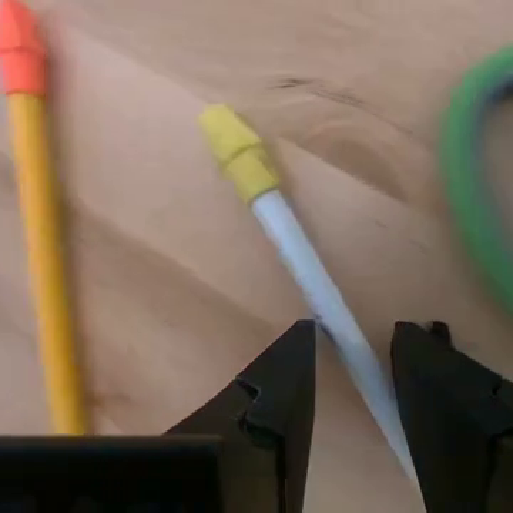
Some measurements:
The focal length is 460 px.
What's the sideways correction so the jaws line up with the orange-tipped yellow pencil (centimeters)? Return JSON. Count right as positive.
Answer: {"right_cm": -8.5}
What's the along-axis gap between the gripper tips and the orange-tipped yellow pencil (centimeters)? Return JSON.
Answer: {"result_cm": 3.1}
